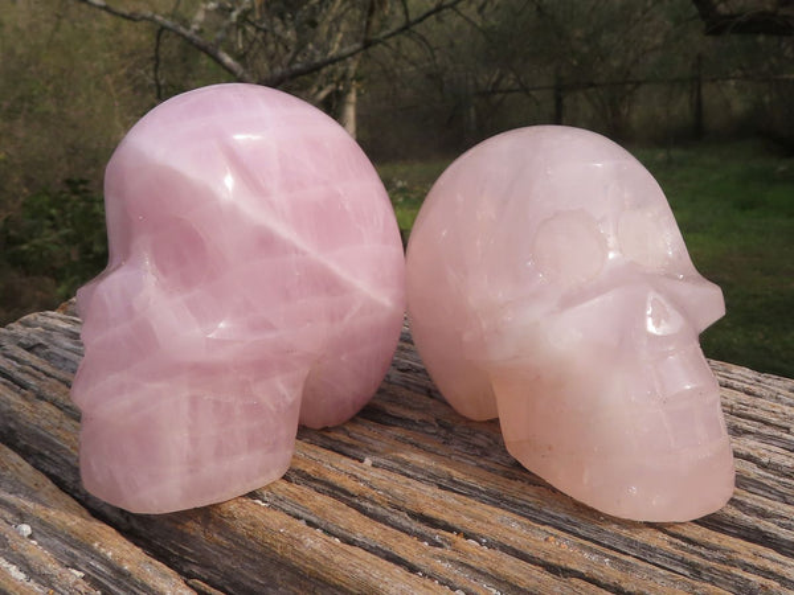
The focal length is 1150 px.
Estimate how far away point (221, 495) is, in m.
0.361
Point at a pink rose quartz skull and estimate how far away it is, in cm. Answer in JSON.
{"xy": [232, 299], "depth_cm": 35.4}
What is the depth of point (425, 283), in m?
0.388
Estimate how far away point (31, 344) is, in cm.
48.9
